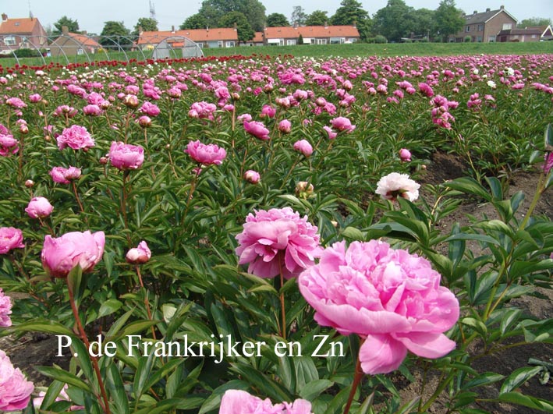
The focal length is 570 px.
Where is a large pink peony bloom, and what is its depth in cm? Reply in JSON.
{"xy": [382, 302], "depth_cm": 54.5}
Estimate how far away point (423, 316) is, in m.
0.54
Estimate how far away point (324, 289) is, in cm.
54.5
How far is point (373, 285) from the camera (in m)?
0.54
